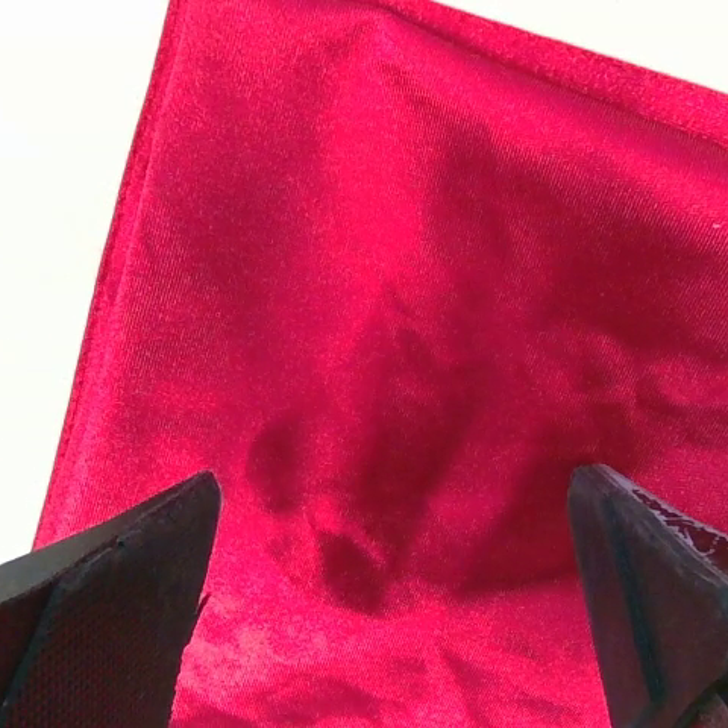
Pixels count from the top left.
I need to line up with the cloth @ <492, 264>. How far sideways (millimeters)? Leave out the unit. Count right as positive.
+20
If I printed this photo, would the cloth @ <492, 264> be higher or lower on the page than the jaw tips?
higher
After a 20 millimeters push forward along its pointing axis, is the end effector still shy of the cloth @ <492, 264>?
yes
